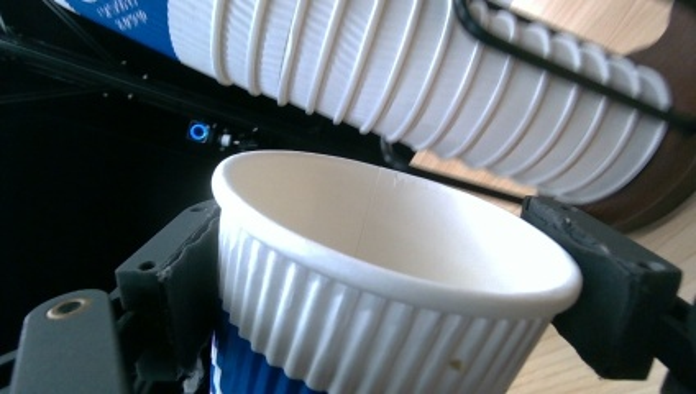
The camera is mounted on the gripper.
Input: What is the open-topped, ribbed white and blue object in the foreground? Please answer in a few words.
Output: A paper cup
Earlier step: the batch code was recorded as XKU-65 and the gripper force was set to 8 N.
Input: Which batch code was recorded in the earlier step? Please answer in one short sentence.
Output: The recorded batch code was XKU-65.
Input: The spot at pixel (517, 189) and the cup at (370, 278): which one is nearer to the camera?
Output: The cup at (370, 278).
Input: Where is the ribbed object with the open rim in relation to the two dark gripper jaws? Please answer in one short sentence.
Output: It is between the two dark gripper jaws.
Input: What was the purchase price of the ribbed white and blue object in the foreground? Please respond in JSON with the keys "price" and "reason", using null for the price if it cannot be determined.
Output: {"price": null, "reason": "The purchase price cannot be determined from the photo."}
